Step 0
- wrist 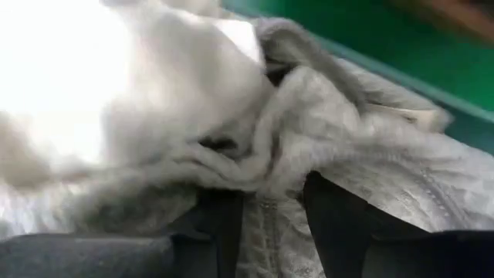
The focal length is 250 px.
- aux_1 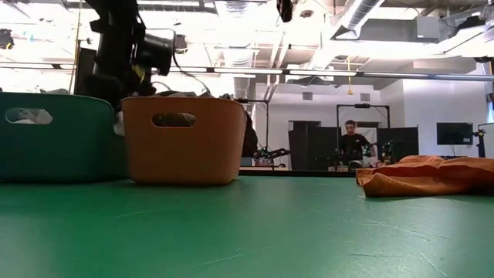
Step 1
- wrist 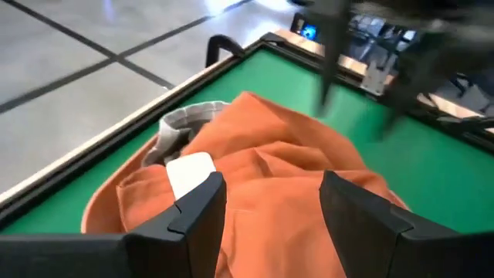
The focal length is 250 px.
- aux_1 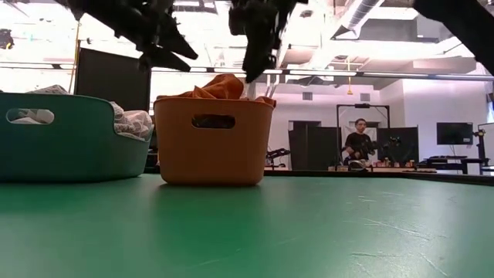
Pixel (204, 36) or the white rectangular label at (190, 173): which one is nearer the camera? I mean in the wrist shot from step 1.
the white rectangular label at (190, 173)

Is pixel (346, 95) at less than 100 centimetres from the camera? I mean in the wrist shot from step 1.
yes

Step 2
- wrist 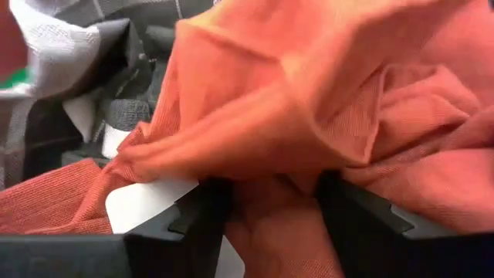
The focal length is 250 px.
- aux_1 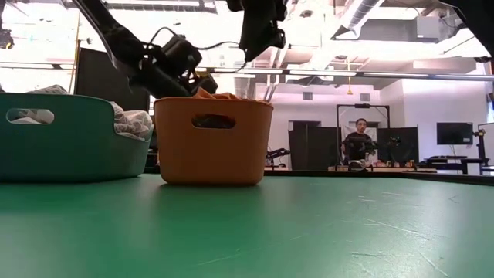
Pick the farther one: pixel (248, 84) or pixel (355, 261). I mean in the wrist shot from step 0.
pixel (248, 84)

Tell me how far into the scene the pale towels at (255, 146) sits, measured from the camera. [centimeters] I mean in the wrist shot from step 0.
9.2 centimetres

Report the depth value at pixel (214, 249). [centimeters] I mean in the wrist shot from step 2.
8.1 centimetres

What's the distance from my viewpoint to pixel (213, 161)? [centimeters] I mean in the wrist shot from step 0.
8.4 centimetres

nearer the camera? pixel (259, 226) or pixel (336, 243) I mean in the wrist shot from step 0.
pixel (336, 243)

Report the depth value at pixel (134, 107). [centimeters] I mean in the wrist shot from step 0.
7.7 centimetres

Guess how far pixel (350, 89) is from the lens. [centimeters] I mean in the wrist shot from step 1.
64.4 centimetres

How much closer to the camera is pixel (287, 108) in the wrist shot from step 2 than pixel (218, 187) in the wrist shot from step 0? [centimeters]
2.4 centimetres

